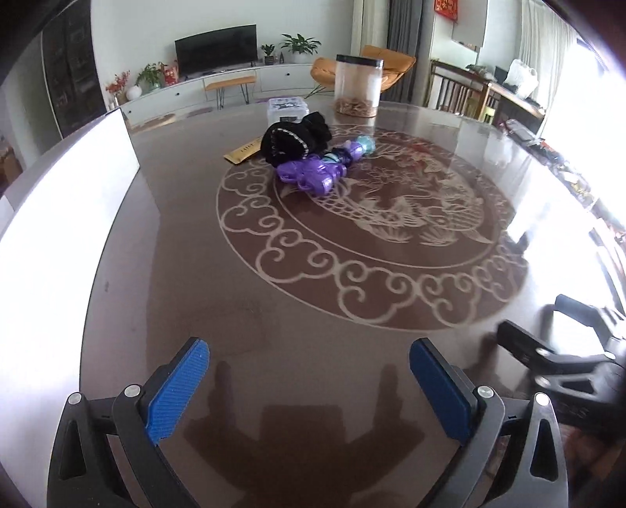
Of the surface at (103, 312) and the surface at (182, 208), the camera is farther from the surface at (182, 208).
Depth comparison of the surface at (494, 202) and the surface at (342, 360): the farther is the surface at (494, 202).
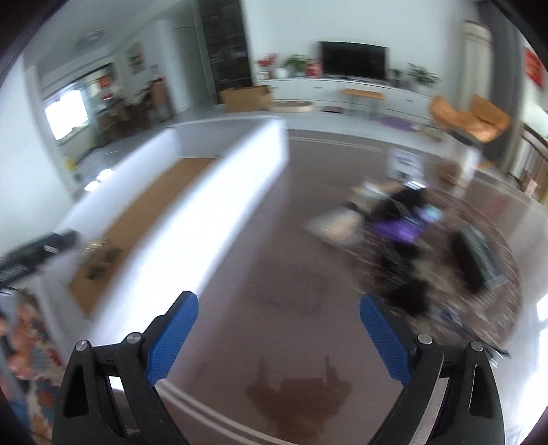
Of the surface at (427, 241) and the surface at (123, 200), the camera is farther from the surface at (123, 200).
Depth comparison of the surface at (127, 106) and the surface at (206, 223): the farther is the surface at (127, 106).
